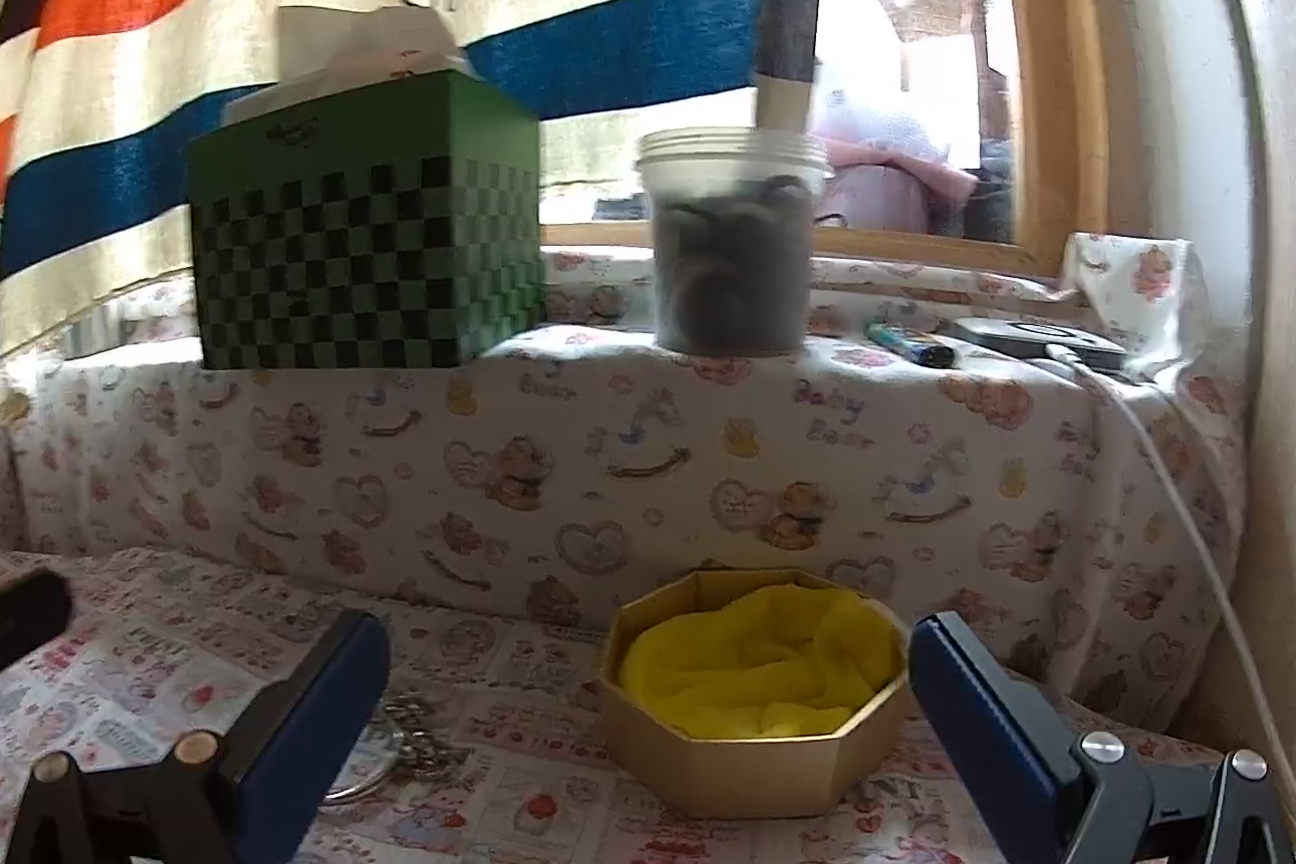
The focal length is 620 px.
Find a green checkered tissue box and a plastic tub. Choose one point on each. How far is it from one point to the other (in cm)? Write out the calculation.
Green checkered tissue box: pixel (367, 224), depth ≈ 23.6 cm
Plastic tub: pixel (736, 197), depth ≈ 25.2 cm
Gap across the image ≈ 16.1 cm
Depth gap = 25.2 - 23.6 = 1.6 cm
Distance = sqrt(gap across the image^2 + depth gap^2) = sqrt(16.1^2 + 1.6^2) = 16.2 cm
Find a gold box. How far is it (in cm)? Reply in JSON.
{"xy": [703, 777], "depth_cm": 18.0}
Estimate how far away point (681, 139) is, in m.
0.244
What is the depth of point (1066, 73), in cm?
31.4
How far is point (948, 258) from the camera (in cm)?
36.6
